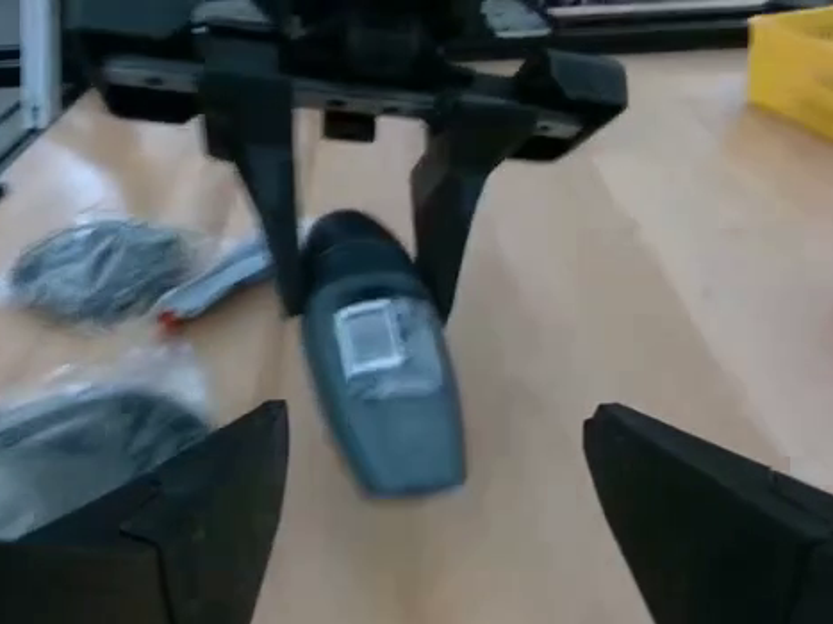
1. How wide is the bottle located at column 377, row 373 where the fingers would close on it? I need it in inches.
about 1.5in
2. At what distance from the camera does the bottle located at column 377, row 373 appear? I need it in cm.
about 14.9cm
